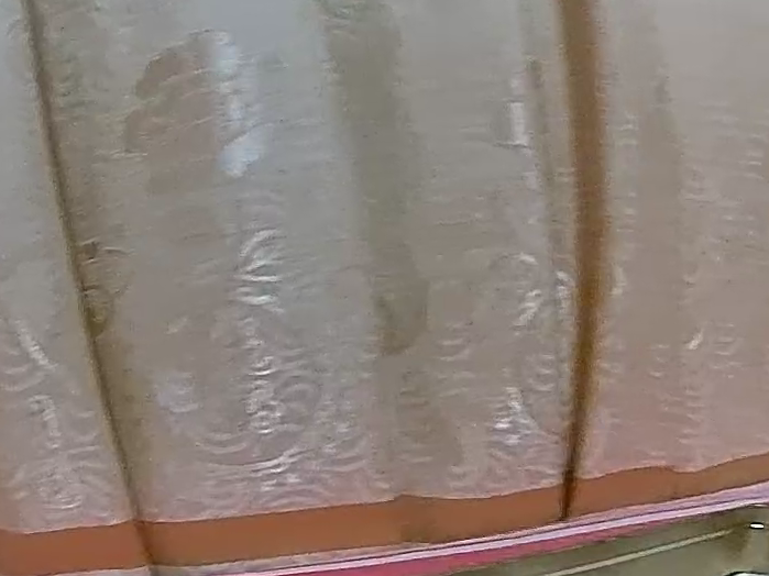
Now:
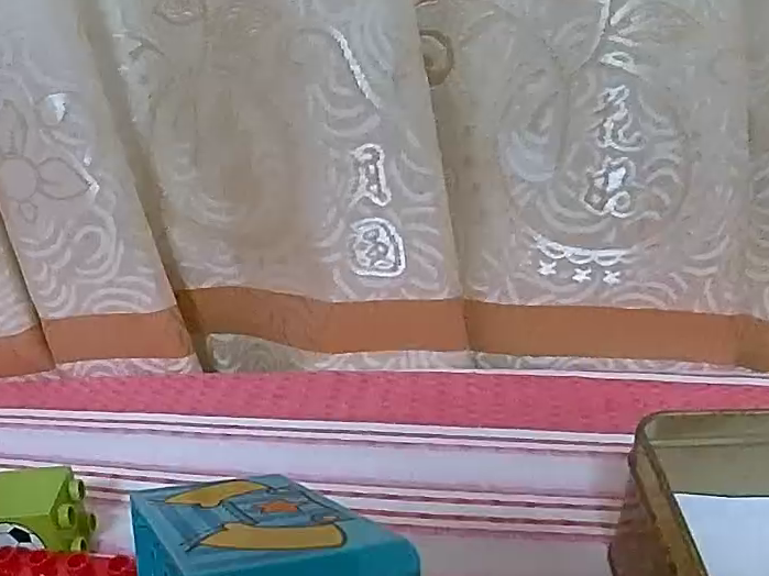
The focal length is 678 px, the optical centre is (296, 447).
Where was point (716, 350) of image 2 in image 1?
[381, 532]
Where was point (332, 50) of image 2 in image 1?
[4, 314]
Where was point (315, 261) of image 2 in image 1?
[7, 499]
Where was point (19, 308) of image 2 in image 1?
out of view
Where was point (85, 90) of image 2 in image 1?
out of view
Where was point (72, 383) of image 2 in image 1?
out of view
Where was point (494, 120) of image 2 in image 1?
[145, 362]
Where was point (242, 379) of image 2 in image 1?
out of view
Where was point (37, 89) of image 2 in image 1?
out of view
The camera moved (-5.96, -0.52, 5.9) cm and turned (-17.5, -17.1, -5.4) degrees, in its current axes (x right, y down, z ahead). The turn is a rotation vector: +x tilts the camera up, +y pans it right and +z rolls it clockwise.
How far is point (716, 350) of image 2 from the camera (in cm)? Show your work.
In image 1: (381, 532)
Lens distortion: too large to triangulate
Depth by eye: about 32.1 cm
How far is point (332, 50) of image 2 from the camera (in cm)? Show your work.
In image 1: (4, 314)
Lens distortion: too large to triangulate
Depth by eye: about 26.3 cm
